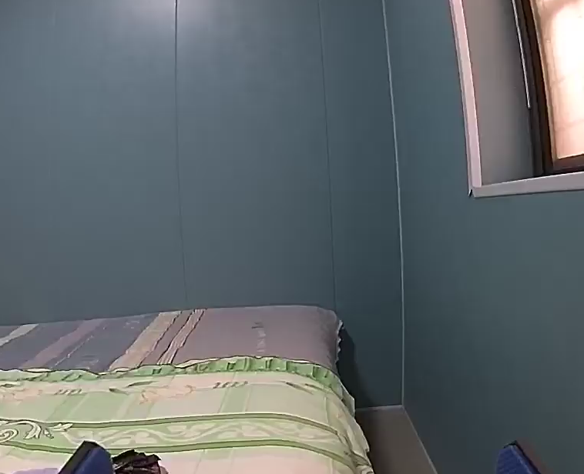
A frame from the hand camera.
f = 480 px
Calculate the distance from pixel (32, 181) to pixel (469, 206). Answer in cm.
176 cm
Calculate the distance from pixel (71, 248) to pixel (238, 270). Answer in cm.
74 cm
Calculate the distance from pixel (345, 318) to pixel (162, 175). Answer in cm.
93 cm
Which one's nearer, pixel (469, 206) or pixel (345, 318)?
pixel (469, 206)
